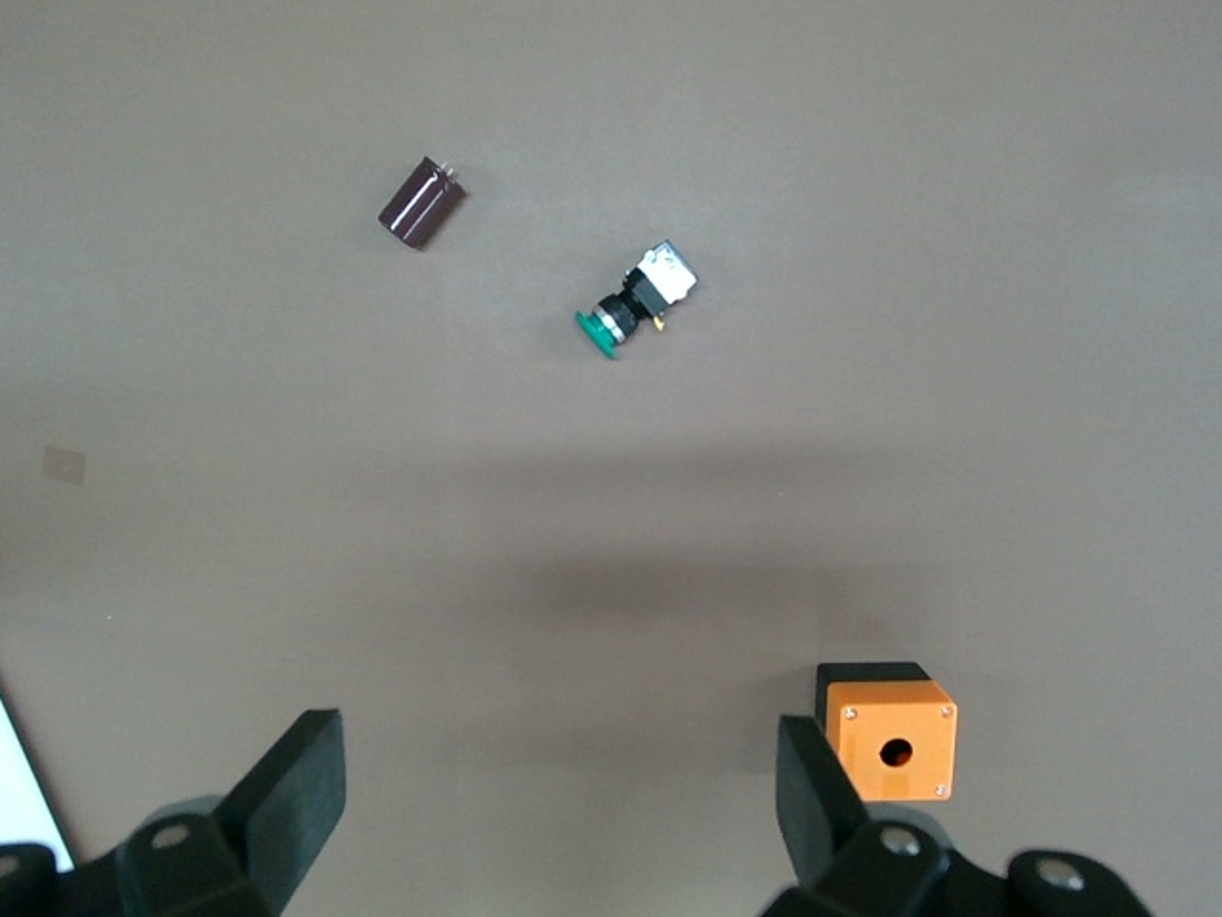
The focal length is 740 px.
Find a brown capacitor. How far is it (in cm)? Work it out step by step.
Pixel: (430, 191)
Edge pixels: (397, 235), (450, 170)
Span in pixels = sqrt((450 - 397)^2 + (235 - 170)^2) = 84 px
True span ≈ 5.3 cm
Depth = focal length * true span / span in pixels = 740 * 5.3 / 84 = 46.7 cm
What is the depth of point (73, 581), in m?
0.54
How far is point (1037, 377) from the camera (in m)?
0.50
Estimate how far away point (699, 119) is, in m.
0.48
